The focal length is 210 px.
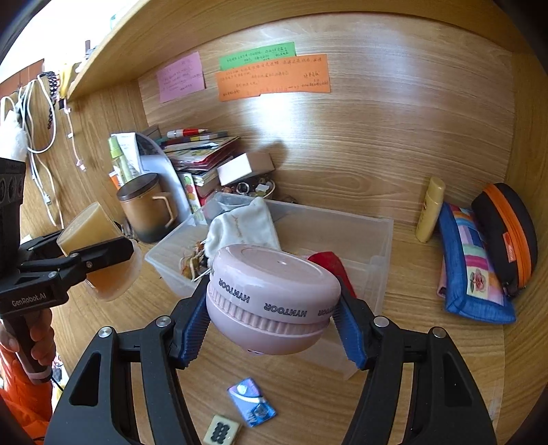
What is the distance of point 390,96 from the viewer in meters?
0.22

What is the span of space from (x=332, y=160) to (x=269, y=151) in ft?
0.38

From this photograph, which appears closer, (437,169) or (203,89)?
(437,169)

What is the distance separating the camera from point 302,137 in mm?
328

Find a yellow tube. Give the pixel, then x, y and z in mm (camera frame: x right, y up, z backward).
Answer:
(430, 209), at (232, 27, -243)

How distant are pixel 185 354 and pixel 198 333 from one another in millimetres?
17

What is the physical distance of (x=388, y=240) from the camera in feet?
0.63

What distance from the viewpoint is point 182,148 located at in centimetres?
35.2

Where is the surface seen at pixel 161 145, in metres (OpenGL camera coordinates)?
(-0.241, 0.182, -0.401)

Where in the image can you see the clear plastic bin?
(373,233)

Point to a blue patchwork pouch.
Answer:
(473, 270)

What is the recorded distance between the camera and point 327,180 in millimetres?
353

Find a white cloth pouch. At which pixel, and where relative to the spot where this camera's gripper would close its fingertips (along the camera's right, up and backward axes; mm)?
(243, 223), offset (-36, 43, -143)

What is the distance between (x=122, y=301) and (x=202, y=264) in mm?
156

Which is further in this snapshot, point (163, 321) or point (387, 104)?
point (387, 104)

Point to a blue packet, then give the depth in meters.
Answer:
(252, 402), 0.145 meters

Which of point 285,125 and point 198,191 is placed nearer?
point 285,125

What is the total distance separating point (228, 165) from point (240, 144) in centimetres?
7.5

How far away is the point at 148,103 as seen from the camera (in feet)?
1.35

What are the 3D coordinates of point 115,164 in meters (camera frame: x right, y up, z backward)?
(-0.313, 0.129, -0.331)

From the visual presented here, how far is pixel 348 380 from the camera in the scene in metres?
0.15

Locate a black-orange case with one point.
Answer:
[507, 233]

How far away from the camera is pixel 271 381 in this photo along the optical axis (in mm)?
168
